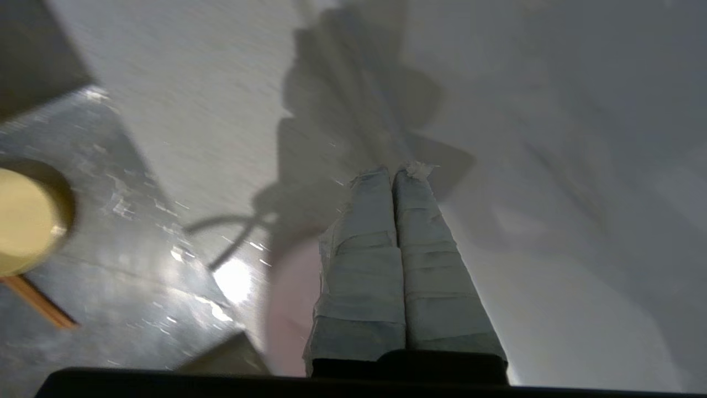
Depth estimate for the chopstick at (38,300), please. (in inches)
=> ~17.9 in.
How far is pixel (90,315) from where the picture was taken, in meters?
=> ~0.469 m.
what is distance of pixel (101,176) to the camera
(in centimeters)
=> ~46.8 cm.
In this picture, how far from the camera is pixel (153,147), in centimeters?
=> ~27.7 cm.
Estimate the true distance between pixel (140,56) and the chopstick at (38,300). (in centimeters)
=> ~38.3 cm.
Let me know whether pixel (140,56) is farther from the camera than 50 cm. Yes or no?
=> No.
